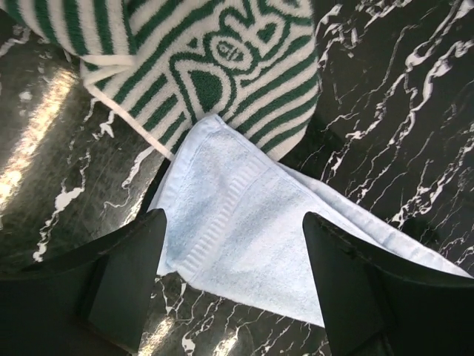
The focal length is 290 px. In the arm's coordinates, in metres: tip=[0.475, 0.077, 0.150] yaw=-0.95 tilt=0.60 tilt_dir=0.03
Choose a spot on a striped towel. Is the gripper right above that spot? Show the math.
Striped towel: pixel (168, 63)
Spot straight below the gripper: (187, 156)
Gap right in the image: about -0.011 m
Gap up in the image: about 0.074 m
Image right, in the arm's axes = (cos(yaw), sin(yaw)) = (cos(-0.95), sin(-0.95)) = (0.582, -0.813)
Image up, in the arm's axes = (-sin(yaw), cos(yaw)) = (0.813, 0.582)
Move = gap right * image right + gap up * image up = -0.011 * (0.582, -0.813) + 0.074 * (0.813, 0.582) = (0.054, 0.052) m
Goal = tip + move = (0.475, 0.077) + (0.054, 0.052) = (0.529, 0.129) m
Length of the move = sqrt(0.054^2 + 0.052^2) = 0.075 m
Lined up (within 0.02 m)? 0.075 >= 0.02, so no
